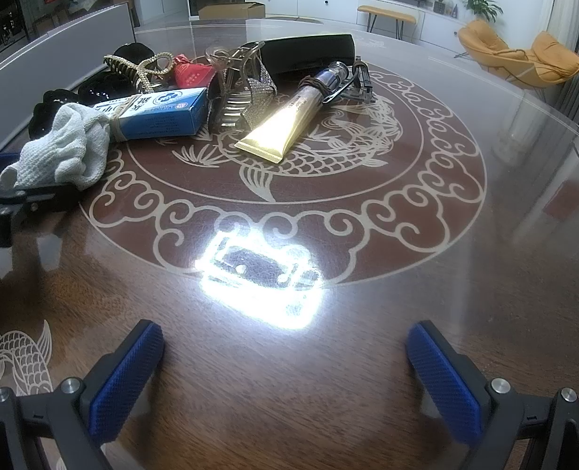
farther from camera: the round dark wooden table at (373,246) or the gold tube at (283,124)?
the gold tube
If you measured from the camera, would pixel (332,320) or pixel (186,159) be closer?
pixel (332,320)
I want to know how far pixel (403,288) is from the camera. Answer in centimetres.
~12.9 centimeters
